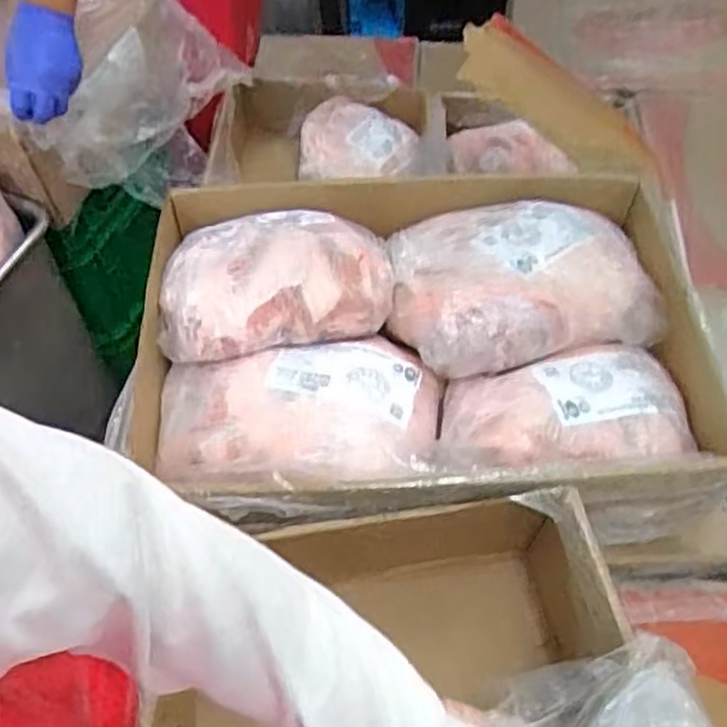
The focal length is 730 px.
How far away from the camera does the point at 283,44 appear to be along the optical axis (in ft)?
5.865

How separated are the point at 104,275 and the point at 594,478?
0.917m

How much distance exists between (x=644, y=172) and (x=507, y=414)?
1.526 feet

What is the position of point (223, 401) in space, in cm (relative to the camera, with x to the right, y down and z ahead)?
(-14.3, 3.8, 73.6)

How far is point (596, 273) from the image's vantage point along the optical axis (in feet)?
2.655

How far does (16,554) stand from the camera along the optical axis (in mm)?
246

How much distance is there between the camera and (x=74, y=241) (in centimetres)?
117.1

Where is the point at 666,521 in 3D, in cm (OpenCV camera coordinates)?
(31.2, 16.2, 74.6)

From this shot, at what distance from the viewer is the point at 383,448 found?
27.99 inches

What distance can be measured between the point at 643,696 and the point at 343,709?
0.835 ft

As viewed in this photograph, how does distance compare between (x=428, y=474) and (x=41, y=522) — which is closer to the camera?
(x=41, y=522)

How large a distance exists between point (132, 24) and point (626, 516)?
3.307 ft

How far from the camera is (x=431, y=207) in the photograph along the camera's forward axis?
90.6cm

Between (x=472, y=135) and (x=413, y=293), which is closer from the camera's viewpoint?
(x=413, y=293)

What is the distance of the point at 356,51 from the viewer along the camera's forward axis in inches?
72.43

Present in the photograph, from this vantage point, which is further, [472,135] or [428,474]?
[472,135]

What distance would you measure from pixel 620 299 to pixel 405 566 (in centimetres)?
37.6

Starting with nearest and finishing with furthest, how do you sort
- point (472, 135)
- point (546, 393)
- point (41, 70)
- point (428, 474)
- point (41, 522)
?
point (41, 522) < point (428, 474) < point (546, 393) < point (41, 70) < point (472, 135)

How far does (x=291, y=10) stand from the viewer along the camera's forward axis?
7.031 ft

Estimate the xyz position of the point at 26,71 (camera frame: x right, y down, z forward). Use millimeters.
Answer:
(-405, -352, 873)

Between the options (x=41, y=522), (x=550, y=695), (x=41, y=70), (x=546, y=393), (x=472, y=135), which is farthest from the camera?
(x=472, y=135)

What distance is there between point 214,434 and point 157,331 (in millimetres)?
153

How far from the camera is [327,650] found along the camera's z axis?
0.378 metres
